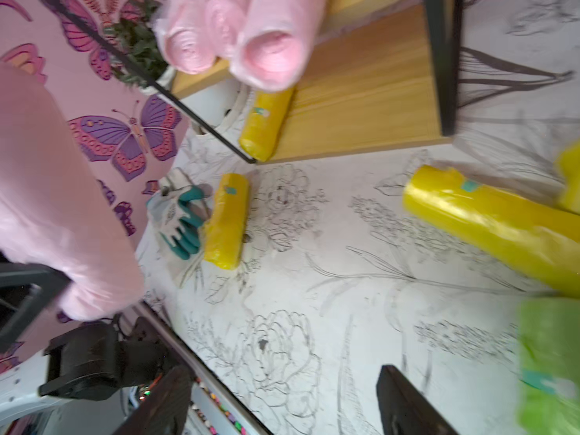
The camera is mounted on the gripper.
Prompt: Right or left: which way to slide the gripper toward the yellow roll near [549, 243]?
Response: right

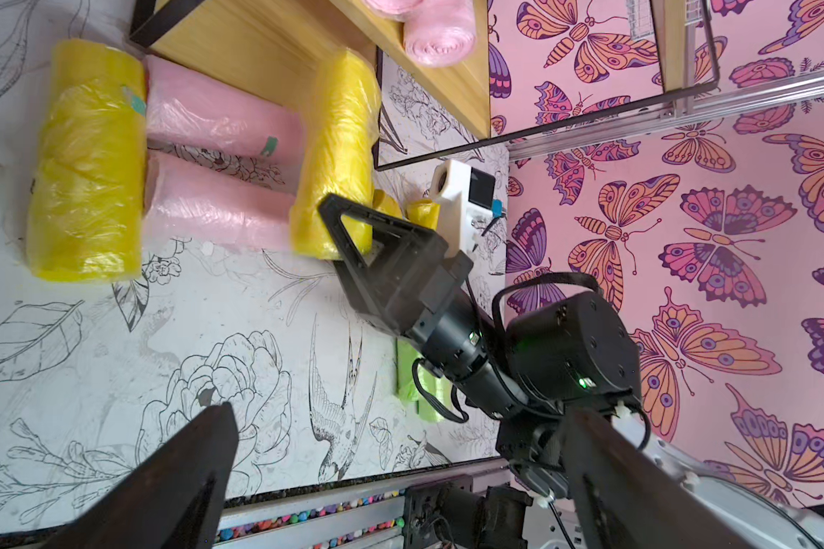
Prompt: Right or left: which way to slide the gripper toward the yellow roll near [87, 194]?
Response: left

